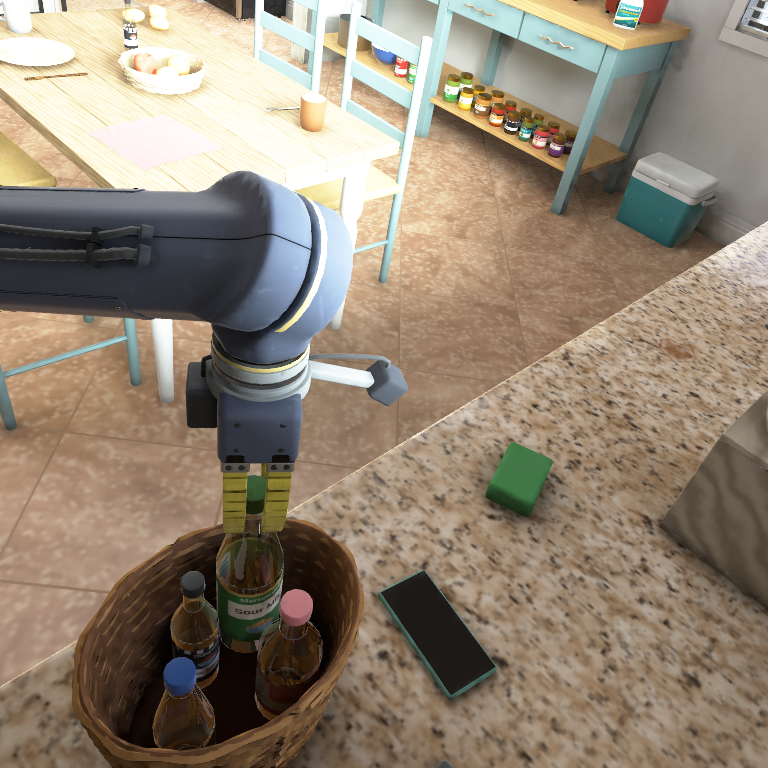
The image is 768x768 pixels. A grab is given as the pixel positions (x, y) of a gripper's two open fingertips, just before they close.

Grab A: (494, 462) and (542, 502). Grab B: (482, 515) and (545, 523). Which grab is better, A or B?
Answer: A

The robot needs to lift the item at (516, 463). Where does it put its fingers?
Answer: [[489, 469], [546, 496]]

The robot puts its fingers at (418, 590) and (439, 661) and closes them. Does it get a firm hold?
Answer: No

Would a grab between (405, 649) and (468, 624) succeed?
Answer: Yes

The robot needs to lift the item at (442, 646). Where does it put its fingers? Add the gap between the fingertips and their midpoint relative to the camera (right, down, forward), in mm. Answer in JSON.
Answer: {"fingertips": [[403, 651], [465, 615]], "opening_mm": 90, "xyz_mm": [59, 285, 792]}

